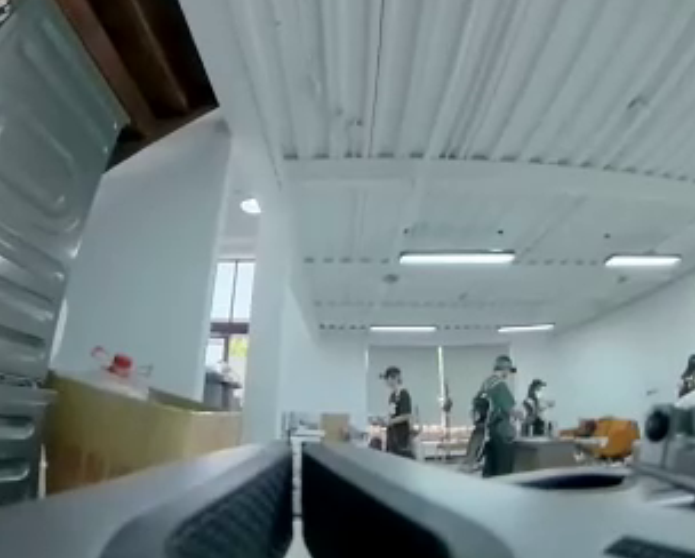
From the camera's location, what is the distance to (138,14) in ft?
3.620

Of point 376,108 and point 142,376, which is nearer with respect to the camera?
point 142,376

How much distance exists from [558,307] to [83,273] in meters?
5.008

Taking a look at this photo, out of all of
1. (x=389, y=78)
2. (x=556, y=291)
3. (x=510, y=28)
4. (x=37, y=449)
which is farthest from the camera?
(x=556, y=291)

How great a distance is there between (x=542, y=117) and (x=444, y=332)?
313.5cm

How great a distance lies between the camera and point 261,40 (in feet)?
4.908

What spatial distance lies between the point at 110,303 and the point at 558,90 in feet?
9.126

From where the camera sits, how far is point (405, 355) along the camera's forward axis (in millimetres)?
4574

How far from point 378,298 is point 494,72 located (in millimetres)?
3071

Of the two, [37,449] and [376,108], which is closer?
[37,449]

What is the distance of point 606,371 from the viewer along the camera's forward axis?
4117 mm

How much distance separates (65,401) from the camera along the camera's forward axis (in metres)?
0.783

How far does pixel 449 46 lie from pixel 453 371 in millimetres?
3855

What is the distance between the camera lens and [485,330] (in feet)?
14.951

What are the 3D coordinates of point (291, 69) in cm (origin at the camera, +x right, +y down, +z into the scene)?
(-28.4, -116.0, 171.1)

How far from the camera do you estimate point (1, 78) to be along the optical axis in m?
0.408

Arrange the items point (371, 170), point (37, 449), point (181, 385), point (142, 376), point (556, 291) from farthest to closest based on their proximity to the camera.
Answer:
point (556, 291), point (371, 170), point (181, 385), point (142, 376), point (37, 449)

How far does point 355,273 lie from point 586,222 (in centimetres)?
251.8

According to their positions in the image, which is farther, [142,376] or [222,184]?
[222,184]

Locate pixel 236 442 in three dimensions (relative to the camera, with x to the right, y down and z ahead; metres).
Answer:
(-0.409, 0.629, 1.196)

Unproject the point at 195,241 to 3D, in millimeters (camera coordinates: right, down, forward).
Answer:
(-739, -186, 1571)

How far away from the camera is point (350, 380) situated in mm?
4557

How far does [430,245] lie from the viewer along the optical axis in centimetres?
363.4
